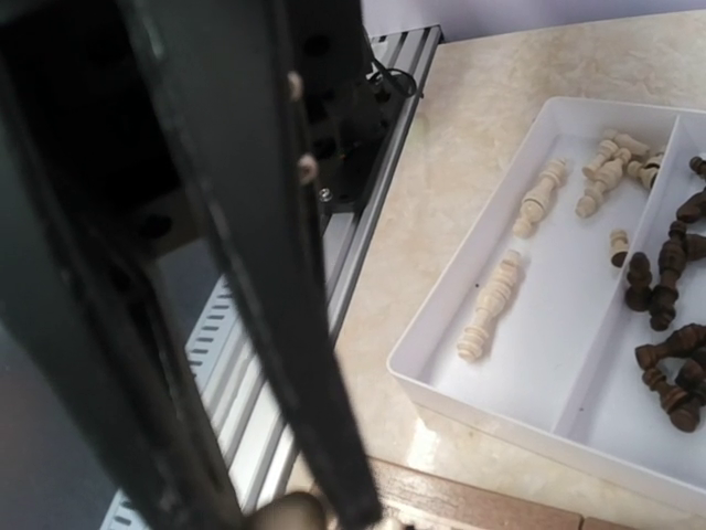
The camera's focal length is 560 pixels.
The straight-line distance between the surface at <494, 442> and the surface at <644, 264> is 132 millimeters.
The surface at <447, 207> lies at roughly 445 millimeters from the camera.
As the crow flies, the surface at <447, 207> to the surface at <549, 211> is 84 millimeters.
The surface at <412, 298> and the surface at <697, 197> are 208 millimeters apart.
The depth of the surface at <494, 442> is 305 millimeters.
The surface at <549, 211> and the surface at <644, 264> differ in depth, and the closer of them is the surface at <644, 264>.
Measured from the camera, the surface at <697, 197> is 337 millimeters away.
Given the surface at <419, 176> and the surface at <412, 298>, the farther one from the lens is the surface at <419, 176>.
